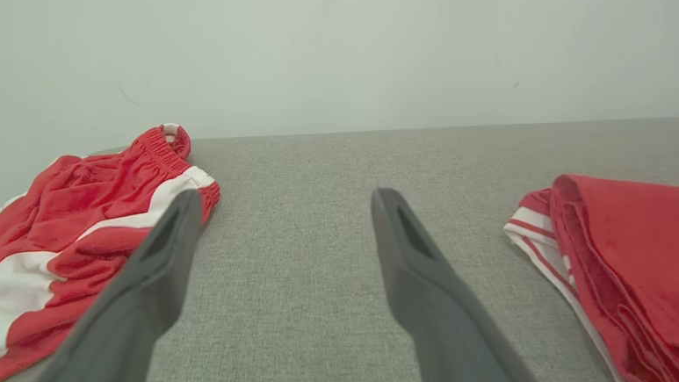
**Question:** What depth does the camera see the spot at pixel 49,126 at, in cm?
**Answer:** approx. 61.8 cm

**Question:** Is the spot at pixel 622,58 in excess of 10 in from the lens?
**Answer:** yes

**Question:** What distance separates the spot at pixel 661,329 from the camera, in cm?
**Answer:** approx. 20.7 cm

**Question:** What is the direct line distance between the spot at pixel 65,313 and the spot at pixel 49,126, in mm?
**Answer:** approx. 526 mm

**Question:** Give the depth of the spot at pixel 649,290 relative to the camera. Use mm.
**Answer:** approx. 227 mm

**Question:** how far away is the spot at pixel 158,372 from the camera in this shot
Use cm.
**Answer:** approx. 21.8 cm

